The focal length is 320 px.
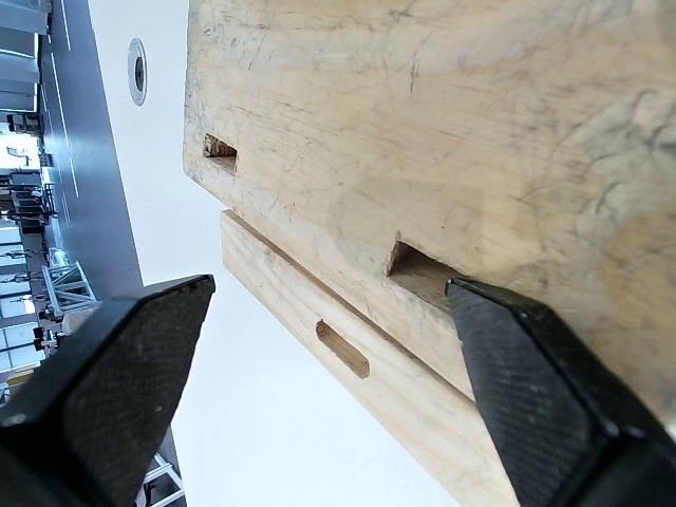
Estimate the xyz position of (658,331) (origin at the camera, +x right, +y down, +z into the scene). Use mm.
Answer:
(70, 13, 69)

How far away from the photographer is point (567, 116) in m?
0.073

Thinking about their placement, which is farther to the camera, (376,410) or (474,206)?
(376,410)

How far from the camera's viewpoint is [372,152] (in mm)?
108

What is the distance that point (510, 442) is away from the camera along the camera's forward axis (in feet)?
0.216

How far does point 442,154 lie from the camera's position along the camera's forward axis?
92 mm

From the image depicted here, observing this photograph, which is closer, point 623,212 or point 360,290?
point 623,212

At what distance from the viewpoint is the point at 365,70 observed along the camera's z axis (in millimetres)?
103

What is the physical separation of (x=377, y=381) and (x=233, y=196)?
0.364 feet

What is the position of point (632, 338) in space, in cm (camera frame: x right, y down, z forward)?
(6.4, 1.5, 6.9)

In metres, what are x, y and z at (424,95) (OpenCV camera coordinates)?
(0.025, -0.050, 0.092)

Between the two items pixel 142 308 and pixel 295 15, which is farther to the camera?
pixel 295 15

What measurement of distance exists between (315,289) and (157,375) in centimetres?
6.7

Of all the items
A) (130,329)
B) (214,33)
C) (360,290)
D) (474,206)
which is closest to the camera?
(130,329)

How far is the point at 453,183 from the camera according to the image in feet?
0.300

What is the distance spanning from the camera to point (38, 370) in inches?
2.04

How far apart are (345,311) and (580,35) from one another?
98 millimetres

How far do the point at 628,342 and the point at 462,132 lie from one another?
0.063m

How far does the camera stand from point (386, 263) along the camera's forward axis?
0.342 ft

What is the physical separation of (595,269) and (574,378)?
1.37 inches

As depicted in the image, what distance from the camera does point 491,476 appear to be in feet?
0.316

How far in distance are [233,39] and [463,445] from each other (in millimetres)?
182

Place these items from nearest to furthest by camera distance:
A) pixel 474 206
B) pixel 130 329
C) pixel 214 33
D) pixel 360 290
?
1. pixel 130 329
2. pixel 474 206
3. pixel 360 290
4. pixel 214 33
